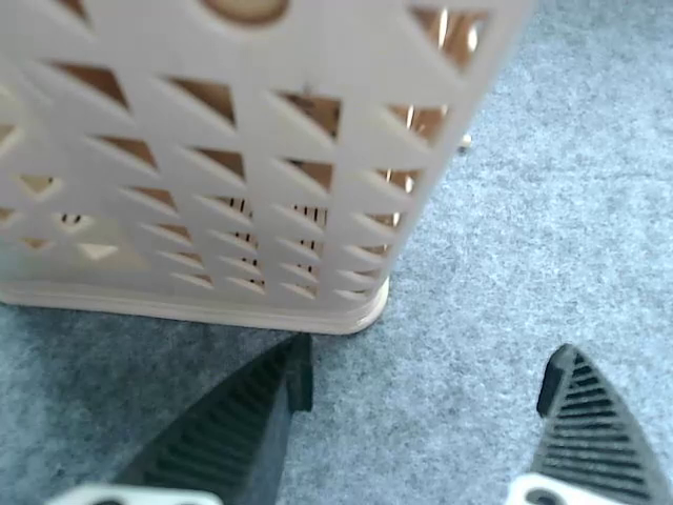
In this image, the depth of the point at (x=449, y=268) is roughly 190 mm.
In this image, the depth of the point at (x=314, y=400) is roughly 164 mm.
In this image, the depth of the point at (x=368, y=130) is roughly 77 mm.
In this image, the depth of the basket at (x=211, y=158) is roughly 92 mm.
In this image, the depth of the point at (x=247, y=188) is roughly 96 mm.
